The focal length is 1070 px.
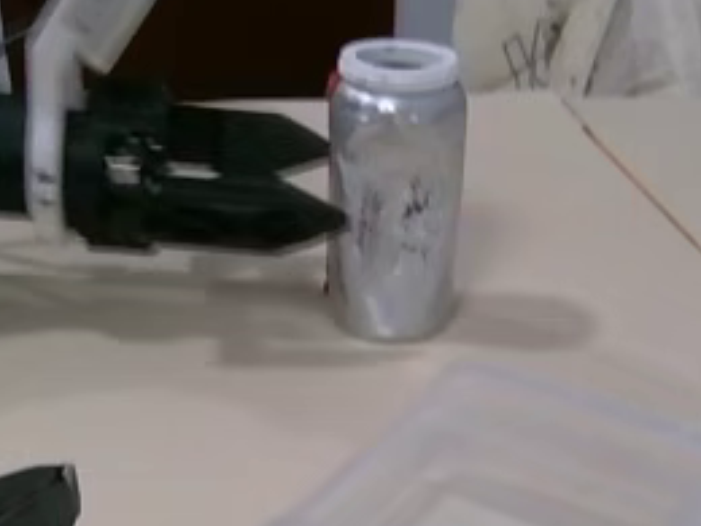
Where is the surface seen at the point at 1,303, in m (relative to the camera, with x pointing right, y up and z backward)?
(-0.147, -0.017, -0.451)

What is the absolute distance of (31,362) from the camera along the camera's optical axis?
40.9cm

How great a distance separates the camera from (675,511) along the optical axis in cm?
33.3

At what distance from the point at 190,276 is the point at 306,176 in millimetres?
86

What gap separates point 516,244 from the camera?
0.531 meters

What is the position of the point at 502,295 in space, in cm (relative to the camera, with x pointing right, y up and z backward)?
(6.8, -1.5, -47.9)

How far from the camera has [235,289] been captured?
0.468 meters

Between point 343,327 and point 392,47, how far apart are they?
11.2 centimetres

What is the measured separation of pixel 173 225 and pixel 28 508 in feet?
1.012

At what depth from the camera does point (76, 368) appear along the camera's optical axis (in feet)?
1.339

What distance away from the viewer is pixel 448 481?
0.345 metres

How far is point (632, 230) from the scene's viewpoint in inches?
21.69

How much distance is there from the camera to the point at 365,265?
0.428 m

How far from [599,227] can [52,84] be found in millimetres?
287

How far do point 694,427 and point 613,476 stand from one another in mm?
50

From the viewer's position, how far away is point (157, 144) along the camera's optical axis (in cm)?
39.6

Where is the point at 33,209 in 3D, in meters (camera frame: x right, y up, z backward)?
(-0.115, 0.019, -0.394)

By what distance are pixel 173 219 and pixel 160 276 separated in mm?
93
